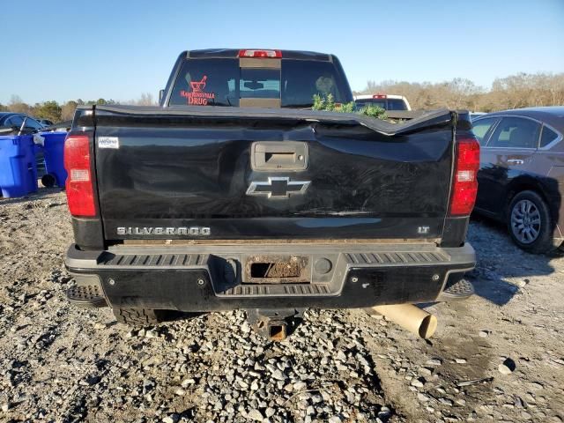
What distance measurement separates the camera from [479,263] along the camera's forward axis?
4715 mm

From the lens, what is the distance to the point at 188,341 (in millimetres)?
3031

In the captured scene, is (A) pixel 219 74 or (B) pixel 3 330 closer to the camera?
(B) pixel 3 330

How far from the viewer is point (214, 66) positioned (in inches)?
161

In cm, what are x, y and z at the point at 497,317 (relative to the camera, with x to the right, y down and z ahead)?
(197, 97, 353)

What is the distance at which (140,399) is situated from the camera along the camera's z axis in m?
2.42

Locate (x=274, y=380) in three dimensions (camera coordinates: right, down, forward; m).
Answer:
(-0.05, 1.14, 2.60)

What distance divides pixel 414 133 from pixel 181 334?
7.62 ft

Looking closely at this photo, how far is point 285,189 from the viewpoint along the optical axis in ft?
7.44

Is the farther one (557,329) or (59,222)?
(59,222)

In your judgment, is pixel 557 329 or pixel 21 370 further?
pixel 557 329

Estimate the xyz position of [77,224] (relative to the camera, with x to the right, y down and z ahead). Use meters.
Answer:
(-1.18, 0.07, 2.24)

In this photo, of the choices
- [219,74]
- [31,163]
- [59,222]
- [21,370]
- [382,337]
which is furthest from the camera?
[31,163]

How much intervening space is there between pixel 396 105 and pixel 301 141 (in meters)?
10.8

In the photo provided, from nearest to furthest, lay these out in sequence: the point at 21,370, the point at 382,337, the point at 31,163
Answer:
the point at 21,370 < the point at 382,337 < the point at 31,163

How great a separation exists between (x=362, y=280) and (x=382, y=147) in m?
0.81

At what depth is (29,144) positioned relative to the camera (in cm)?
843

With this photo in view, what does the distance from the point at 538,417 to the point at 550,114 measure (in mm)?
4176

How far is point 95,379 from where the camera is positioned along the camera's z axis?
8.51 feet

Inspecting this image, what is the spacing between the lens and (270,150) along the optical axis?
222 cm

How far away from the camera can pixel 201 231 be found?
231 cm

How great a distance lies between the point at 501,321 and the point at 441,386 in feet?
4.16

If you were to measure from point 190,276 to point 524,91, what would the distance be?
119ft
